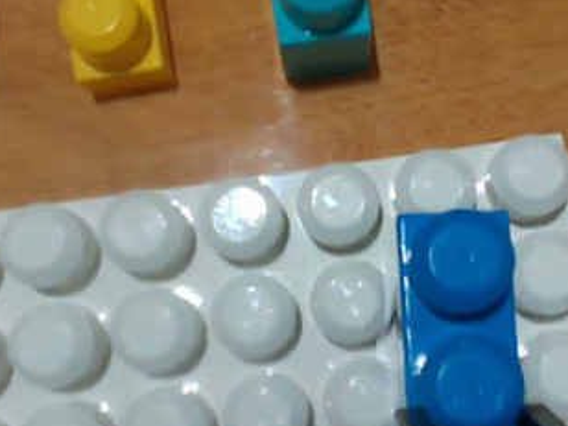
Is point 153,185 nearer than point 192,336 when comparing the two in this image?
No

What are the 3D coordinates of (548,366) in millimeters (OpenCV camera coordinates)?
(81, 47, 249)

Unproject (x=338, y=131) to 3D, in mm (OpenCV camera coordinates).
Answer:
(20, -30, 308)

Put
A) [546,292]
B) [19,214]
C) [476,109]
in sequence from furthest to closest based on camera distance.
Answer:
[476,109], [19,214], [546,292]

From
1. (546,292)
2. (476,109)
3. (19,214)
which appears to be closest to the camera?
(546,292)

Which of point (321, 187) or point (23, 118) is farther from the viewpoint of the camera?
point (23, 118)

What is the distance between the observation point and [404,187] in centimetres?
26.4

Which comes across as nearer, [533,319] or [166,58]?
[533,319]

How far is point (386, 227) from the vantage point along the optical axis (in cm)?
27.1

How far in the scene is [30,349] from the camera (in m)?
0.267

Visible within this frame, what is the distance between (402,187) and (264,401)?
81mm

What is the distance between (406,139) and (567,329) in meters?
0.091

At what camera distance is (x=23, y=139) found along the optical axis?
31.8cm

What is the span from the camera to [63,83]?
1.050ft

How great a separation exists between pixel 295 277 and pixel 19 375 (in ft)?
0.303

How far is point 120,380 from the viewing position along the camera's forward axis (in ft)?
0.902

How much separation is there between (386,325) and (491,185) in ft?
0.185

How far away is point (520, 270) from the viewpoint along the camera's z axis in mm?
254

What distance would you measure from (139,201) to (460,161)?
0.340 feet

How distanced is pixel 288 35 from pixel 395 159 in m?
0.054

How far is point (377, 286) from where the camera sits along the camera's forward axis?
0.261 metres

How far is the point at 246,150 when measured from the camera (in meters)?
0.309

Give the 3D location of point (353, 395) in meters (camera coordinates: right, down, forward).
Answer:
(0.021, 0.057, 0.256)
